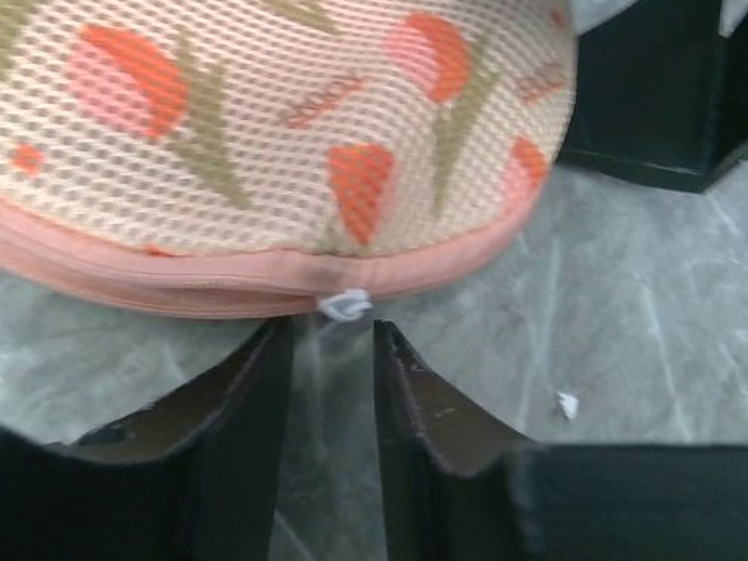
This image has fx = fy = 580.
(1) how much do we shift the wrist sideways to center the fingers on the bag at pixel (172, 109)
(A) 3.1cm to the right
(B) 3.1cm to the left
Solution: (B) 3.1cm to the left
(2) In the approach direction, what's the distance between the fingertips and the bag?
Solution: 1.8cm.
